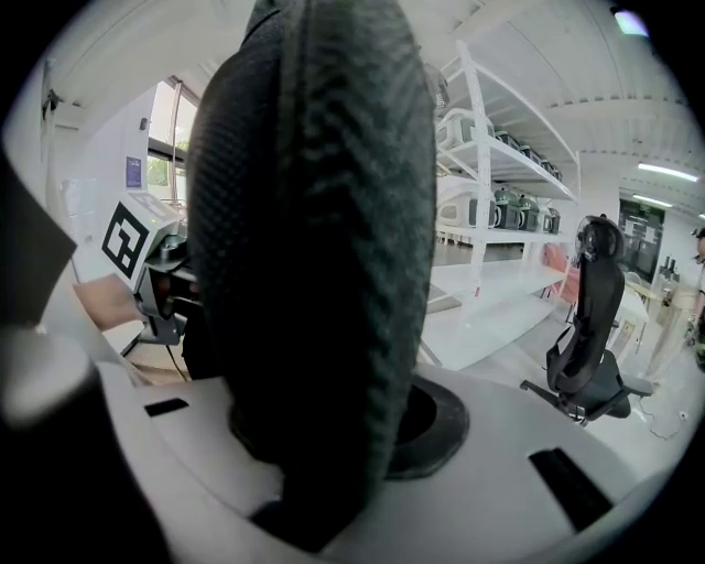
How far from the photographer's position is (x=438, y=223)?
0.923 m

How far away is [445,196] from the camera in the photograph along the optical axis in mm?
857

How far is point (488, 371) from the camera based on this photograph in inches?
36.04

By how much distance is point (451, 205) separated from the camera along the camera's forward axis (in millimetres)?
815
